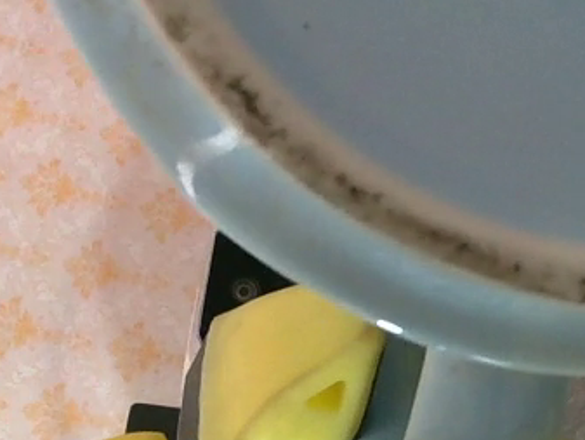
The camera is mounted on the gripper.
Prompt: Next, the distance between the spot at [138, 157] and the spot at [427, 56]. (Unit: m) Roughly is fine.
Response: 0.70 metres

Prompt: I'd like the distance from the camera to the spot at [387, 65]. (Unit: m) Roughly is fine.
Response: 0.05 metres

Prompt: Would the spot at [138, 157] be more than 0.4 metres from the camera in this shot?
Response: Yep

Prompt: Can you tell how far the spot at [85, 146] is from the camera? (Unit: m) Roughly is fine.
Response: 0.72 metres

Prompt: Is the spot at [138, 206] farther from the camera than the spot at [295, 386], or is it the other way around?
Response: The spot at [138, 206]

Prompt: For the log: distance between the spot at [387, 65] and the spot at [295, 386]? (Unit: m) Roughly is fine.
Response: 0.05 metres

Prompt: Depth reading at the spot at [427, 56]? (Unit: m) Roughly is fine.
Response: 0.05 metres

